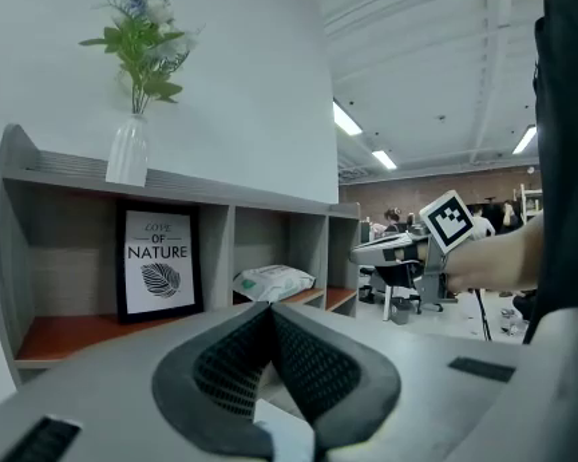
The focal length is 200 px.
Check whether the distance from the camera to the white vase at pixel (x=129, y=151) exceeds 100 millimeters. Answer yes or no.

Yes

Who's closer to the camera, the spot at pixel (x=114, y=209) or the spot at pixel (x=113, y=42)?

spot at pixel (x=113, y=42)

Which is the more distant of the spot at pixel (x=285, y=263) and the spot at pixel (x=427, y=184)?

spot at pixel (x=427, y=184)

